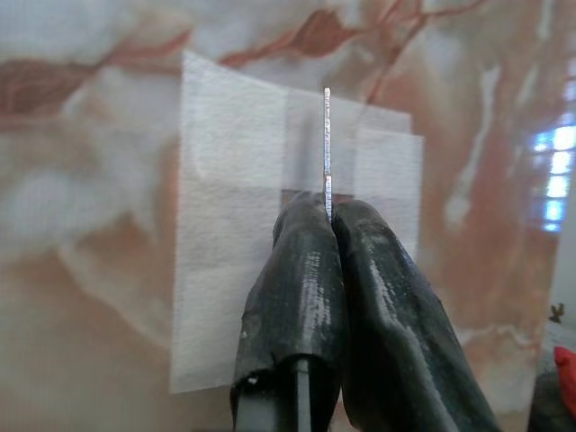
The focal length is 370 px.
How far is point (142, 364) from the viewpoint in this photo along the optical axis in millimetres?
109

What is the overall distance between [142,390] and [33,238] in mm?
55

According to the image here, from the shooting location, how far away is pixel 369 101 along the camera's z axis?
0.144 meters

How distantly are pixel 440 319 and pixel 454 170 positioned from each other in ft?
0.429

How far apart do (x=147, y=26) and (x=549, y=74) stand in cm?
21.6

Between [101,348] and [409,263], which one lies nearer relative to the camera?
[409,263]

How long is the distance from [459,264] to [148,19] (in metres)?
0.169

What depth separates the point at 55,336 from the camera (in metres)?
0.098

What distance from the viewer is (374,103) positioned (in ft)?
0.476

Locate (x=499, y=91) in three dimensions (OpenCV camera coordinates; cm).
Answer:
(11.0, -6.0, 18.4)

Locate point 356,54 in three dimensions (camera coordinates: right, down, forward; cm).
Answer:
(2.8, -6.0, 14.0)

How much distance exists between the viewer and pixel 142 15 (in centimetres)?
10.2

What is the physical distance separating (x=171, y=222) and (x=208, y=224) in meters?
0.011

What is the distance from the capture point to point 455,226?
0.176m

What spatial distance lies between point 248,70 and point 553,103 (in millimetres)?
193

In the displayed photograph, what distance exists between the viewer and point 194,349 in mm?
116

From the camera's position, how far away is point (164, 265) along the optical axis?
11.0 cm

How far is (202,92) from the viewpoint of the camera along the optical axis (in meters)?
0.111

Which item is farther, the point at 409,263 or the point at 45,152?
the point at 45,152

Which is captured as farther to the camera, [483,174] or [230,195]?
[483,174]

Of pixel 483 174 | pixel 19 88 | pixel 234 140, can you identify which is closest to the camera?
pixel 19 88

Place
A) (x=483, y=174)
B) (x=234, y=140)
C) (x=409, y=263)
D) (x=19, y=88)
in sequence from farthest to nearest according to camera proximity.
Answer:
(x=483, y=174)
(x=234, y=140)
(x=19, y=88)
(x=409, y=263)

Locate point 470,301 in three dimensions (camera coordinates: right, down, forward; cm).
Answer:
(9.7, 4.8, 18.8)
